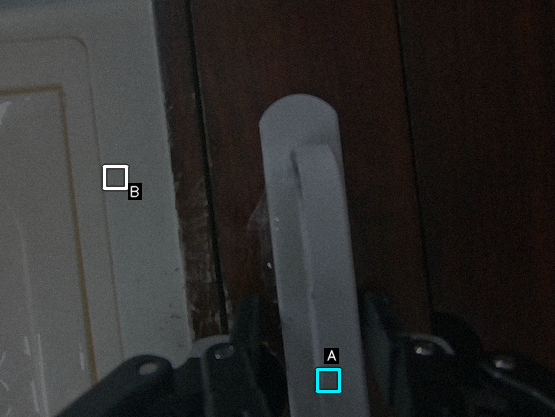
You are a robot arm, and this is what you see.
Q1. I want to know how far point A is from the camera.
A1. 5.1 inches

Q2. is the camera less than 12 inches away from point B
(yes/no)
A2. Yes

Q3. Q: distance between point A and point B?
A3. 4.3 inches

